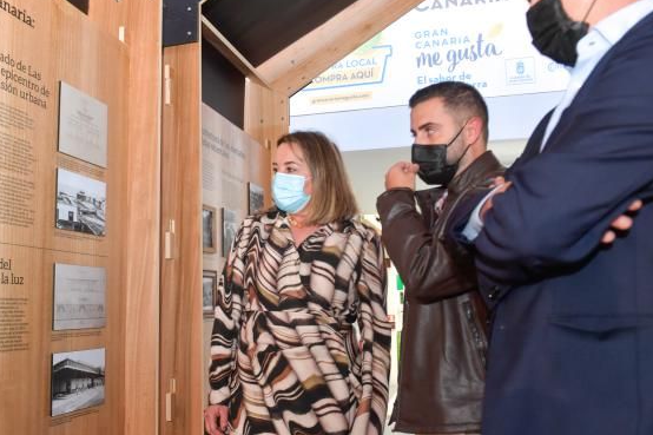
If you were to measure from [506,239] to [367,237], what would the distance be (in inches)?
58.7

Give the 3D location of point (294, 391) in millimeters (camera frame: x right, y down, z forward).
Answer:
(-107, 573, 2291)

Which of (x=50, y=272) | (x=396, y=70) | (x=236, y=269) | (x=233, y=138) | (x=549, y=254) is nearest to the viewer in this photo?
(x=549, y=254)

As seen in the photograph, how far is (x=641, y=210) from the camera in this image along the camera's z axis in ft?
3.62

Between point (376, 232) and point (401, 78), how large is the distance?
10.9 feet

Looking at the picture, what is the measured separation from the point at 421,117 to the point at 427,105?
41mm

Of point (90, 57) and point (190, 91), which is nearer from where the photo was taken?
point (90, 57)

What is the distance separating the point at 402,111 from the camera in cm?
579

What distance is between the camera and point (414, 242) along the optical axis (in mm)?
1902

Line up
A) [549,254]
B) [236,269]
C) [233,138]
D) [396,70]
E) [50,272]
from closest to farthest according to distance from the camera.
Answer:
1. [549,254]
2. [50,272]
3. [236,269]
4. [233,138]
5. [396,70]

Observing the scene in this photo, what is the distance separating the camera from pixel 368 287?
8.21 ft

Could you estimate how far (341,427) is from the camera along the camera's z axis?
2303mm

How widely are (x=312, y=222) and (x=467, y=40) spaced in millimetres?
3589

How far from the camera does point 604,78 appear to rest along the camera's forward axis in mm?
1127

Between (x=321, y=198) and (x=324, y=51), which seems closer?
(x=321, y=198)

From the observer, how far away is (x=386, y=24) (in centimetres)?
416

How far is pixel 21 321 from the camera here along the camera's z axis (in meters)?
1.90

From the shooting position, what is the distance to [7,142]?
6.15 feet

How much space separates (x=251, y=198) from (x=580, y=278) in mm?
2812

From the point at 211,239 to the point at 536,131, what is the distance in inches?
84.0

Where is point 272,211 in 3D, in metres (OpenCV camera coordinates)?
(-0.20, -0.02, 2.66)

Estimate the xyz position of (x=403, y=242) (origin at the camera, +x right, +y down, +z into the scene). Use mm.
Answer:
(206, 67, 1909)

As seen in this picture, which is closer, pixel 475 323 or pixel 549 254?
pixel 549 254
